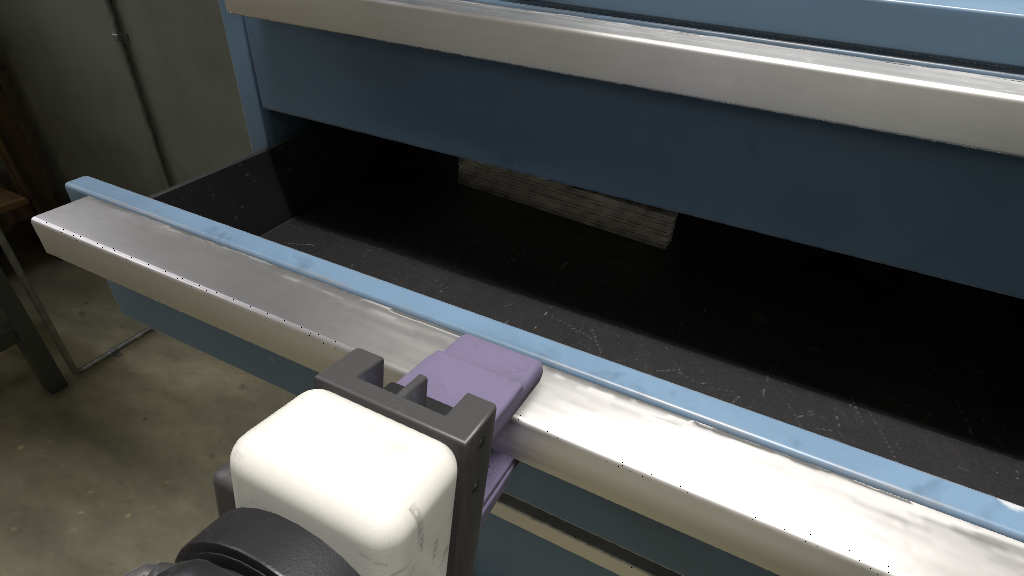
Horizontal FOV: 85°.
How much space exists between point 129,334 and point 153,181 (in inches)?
15.95

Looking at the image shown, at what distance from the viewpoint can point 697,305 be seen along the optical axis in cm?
44.2

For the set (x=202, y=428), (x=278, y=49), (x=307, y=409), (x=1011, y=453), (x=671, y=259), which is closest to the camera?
(x=307, y=409)

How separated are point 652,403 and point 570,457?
0.041 m

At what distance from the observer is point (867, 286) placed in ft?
1.569

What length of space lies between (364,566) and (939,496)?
19.6cm

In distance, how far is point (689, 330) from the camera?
0.416 meters

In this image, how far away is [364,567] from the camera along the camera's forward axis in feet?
0.425

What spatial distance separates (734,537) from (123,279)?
32.4 cm

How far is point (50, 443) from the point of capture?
117.4 centimetres

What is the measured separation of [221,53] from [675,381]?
1125mm

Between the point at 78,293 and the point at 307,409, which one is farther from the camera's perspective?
the point at 78,293

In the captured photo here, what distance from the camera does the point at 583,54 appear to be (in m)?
0.297

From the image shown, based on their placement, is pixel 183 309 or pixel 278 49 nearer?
pixel 183 309

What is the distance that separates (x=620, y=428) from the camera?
0.216 meters

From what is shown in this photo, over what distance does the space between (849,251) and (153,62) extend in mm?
1385

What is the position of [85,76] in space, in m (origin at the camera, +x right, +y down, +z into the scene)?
(-1.019, -0.505, 1.330)

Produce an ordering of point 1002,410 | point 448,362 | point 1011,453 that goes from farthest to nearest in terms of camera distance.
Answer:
point 1002,410
point 1011,453
point 448,362

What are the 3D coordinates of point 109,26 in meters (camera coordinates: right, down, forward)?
(-0.869, -0.565, 1.202)

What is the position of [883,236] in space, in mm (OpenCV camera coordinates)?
(206, -29, 308)

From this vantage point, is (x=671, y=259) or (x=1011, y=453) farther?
(x=671, y=259)

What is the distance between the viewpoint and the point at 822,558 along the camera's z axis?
183 mm

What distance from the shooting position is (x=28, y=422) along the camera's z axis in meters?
1.215
